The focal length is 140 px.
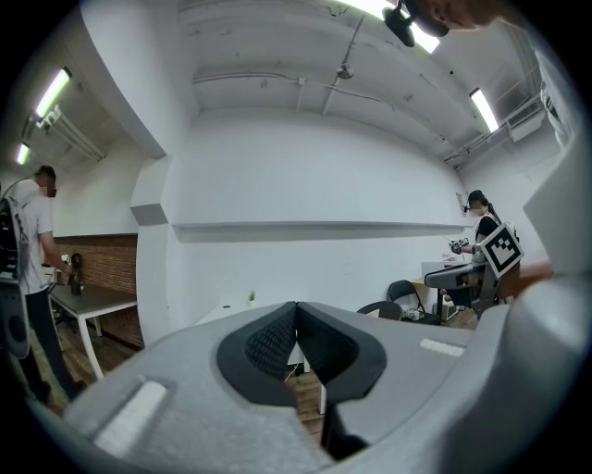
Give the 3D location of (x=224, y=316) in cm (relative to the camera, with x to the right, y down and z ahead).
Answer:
(-52.0, 59.0, 87.0)

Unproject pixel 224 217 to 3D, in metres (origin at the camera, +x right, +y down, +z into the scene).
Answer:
(-0.628, -0.160, 1.145)

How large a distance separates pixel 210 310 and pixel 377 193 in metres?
2.21

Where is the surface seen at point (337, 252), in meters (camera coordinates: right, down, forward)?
(0.440, 0.181, 1.440)

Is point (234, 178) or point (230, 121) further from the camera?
point (230, 121)

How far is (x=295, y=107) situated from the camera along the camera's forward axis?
1.56 m

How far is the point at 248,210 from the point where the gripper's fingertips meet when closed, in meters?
1.20

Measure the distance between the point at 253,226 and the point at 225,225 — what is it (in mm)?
276

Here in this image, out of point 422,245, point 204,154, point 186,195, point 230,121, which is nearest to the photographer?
point 186,195

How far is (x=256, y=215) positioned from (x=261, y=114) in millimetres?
1445

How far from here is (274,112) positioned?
151.2cm

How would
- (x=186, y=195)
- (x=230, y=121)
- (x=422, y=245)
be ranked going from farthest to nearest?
(x=422, y=245)
(x=230, y=121)
(x=186, y=195)

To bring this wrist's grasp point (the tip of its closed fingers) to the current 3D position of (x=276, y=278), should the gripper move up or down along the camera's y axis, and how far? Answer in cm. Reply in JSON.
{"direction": "down", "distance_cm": 35.4}

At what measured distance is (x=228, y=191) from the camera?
1.20 metres

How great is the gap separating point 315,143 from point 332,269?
4.815 feet

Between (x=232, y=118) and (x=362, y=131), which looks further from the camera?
(x=362, y=131)

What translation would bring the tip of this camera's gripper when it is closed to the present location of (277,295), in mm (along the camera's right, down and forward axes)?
(-175, 519, 1142)

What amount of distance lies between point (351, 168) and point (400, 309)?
157.1cm

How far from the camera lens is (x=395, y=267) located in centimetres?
154.7

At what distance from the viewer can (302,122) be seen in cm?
154.4

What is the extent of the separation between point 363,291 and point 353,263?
34.4 centimetres

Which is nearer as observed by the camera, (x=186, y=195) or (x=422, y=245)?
(x=186, y=195)

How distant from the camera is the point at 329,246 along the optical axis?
1438 millimetres

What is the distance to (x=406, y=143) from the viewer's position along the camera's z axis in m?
1.98

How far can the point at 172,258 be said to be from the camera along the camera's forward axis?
103.1cm

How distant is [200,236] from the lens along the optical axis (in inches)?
48.27

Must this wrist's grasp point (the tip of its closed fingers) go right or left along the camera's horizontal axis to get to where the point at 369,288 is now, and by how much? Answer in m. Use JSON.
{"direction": "right", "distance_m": 0.834}
